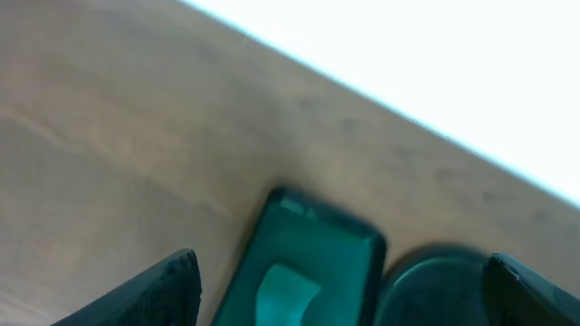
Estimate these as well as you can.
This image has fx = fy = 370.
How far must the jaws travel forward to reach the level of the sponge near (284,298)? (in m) Approx. 0.240 meters.
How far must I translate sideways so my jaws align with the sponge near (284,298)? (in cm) Around 6.9 centimeters left.
